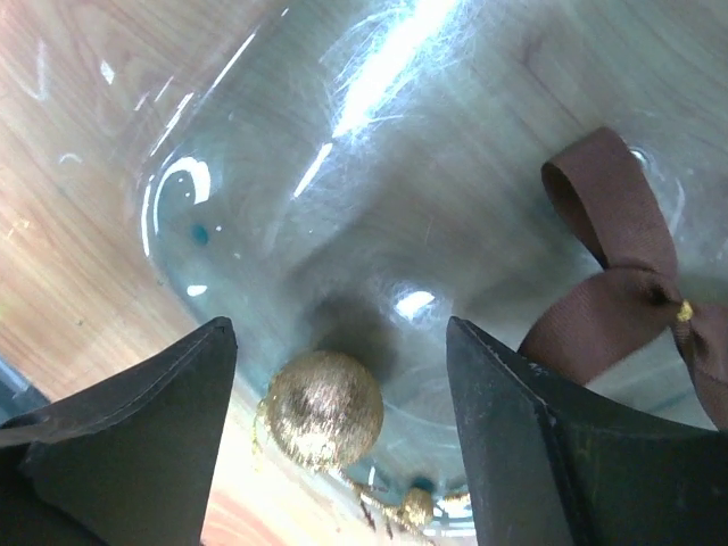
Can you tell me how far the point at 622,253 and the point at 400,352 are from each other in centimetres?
7.8

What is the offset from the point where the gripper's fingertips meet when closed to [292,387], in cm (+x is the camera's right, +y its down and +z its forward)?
(-0.9, 1.9, 0.5)

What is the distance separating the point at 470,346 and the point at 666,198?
66mm

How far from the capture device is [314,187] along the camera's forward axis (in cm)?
15.4

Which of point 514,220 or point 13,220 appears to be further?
point 13,220

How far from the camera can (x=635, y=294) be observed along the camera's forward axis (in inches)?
4.65

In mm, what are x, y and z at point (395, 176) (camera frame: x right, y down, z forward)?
(9, -29, 146)

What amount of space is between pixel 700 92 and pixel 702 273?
4.8cm

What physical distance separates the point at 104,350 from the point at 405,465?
0.455 feet

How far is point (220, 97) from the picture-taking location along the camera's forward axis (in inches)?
5.88

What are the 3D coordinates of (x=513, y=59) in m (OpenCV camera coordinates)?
(0.038, -0.055, 0.126)

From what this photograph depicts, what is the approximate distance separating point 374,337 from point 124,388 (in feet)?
0.313

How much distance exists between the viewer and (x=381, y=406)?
0.529 ft

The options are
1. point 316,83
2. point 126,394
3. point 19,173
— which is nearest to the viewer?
point 126,394

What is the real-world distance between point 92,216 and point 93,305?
0.041m

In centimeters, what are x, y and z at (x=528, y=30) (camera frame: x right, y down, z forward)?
(4.1, -6.1, 12.3)

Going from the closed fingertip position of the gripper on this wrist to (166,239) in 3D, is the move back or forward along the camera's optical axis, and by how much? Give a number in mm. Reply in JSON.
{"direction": "forward", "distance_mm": 28}

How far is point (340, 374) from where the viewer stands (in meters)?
0.153

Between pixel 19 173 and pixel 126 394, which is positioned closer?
pixel 126 394

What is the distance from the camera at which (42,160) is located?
6.93 inches

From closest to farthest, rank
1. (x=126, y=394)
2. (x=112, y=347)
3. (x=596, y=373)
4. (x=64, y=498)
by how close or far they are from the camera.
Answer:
(x=64, y=498)
(x=126, y=394)
(x=596, y=373)
(x=112, y=347)

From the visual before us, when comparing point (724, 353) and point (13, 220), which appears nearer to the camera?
point (724, 353)

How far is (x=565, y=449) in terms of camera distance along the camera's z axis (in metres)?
0.070

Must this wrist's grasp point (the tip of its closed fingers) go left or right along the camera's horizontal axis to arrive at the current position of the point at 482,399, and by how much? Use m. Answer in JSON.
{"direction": "right", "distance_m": 0.040}

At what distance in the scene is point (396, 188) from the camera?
14.7 centimetres

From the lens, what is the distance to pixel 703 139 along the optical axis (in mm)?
123

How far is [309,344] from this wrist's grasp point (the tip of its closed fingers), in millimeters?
32
